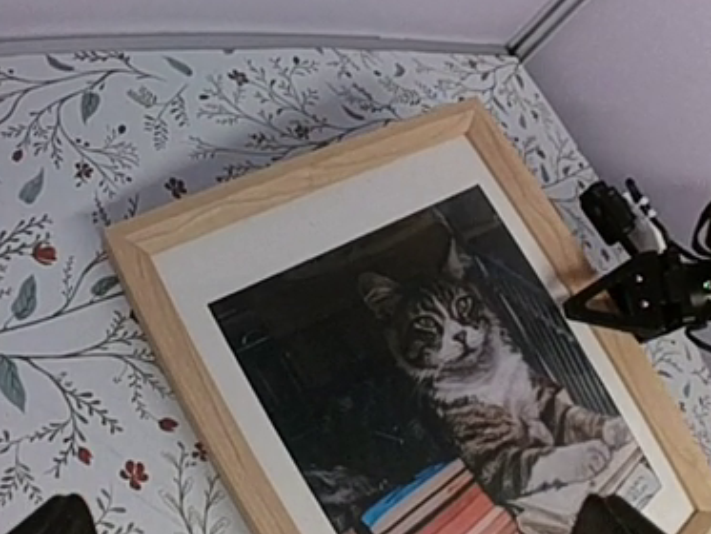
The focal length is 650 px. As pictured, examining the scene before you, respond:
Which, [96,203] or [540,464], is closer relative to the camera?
[96,203]

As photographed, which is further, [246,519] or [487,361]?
[487,361]

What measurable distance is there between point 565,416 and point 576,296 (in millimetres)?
100

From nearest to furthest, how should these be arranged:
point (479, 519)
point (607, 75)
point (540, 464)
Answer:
point (479, 519)
point (540, 464)
point (607, 75)

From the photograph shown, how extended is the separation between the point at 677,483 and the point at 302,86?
20.40 inches

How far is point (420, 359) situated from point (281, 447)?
4.96 inches

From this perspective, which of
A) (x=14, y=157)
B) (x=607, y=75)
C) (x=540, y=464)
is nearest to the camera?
(x=14, y=157)

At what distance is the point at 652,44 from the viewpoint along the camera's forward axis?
799 millimetres

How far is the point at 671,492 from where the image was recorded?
1.737ft

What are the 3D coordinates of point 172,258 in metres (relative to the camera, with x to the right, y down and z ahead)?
(-0.121, -0.005, 0.418)

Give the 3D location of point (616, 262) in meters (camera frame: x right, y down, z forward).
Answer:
(0.321, -0.002, 0.758)

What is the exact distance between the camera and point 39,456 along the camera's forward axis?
0.327 m

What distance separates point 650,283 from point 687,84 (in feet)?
1.444

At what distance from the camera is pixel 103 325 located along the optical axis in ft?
1.268

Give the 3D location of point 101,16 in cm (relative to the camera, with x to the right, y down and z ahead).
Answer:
(-21.1, -20.6, 48.3)

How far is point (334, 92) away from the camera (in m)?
0.621

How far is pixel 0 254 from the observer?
0.367 m

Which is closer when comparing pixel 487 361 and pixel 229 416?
pixel 229 416

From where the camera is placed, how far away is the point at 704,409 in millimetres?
729

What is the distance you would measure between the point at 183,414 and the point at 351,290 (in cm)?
15.1

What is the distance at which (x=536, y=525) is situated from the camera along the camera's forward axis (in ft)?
1.501

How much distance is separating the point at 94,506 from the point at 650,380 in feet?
1.523

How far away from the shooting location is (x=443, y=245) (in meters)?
0.521
